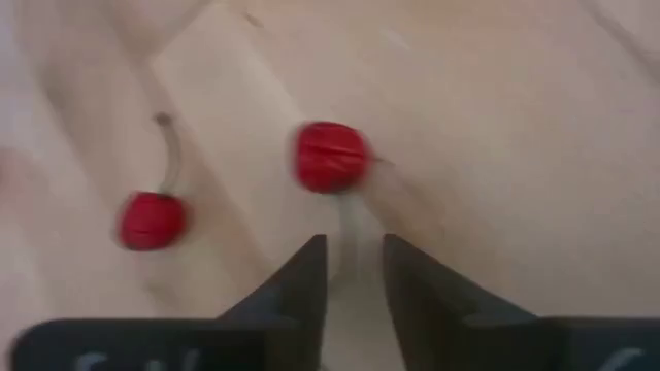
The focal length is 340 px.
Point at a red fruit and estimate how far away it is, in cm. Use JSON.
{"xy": [331, 145], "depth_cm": 10.1}
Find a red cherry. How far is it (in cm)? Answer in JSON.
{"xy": [152, 223], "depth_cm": 11.8}
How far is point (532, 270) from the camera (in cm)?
10.1
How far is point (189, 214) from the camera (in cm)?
13.4
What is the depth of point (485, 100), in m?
0.11
